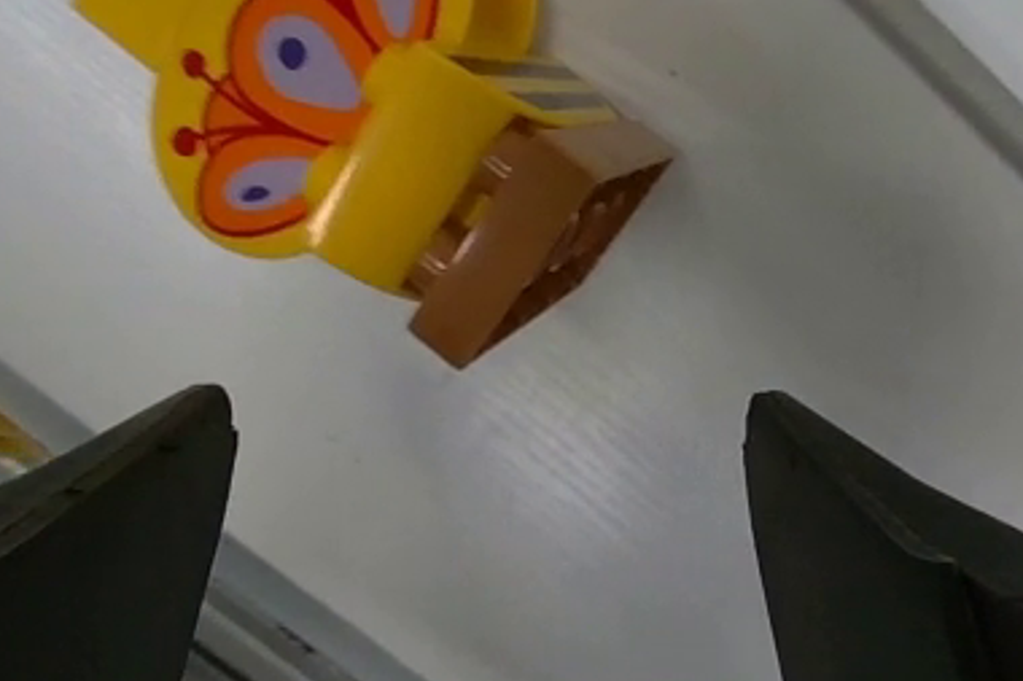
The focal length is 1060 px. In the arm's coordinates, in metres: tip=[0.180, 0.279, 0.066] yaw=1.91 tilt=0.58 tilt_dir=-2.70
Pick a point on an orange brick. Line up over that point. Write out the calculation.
Orange brick: pixel (542, 222)
Going straight down, the gripper lands at: (516, 292)
Offset right in the image ≈ 0.009 m
Offset up in the image ≈ 0.029 m
Image right, in the arm's axes = (cos(yaw), sin(yaw)) = (cos(1.91), sin(1.91)) = (-0.333, 0.943)
Image up, in the arm's axes = (-sin(yaw), cos(yaw)) = (-0.943, -0.333)
Move = offset right · image right + offset up · image up = 0.009 · (-0.333, 0.943) + 0.029 · (-0.943, -0.333) = (-0.030, -0.001) m
Goal = tip + move = (0.180, 0.279) + (-0.030, -0.001) = (0.150, 0.278) m
Length of the move = √((-0.030)² + (-0.001)²) = 0.030 m
Already lined up (within 0.02 m)? 0.030 ≥ 0.02, so no
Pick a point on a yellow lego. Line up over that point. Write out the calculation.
Yellow lego: pixel (289, 47)
Going straight down, the gripper lands at: (516, 292)
Offset right in the image ≈ -0.029 m
Offset up in the image ≈ 0.048 m
Image right, in the arm's axes = (cos(yaw), sin(yaw)) = (cos(1.91), sin(1.91)) = (-0.333, 0.943)
Image up, in the arm's axes = (-sin(yaw), cos(yaw)) = (-0.943, -0.333)
Move = offset right · image right + offset up · image up = -0.029 · (-0.333, 0.943) + 0.048 · (-0.943, -0.333) = (-0.036, -0.043) m
Goal = tip + move = (0.180, 0.279) + (-0.036, -0.043) = (0.144, 0.236) m
Length of the move = √((-0.036)² + (-0.043)²) = 0.056 m
Already lined up (within 0.02 m)? 0.056 ≥ 0.02, so no
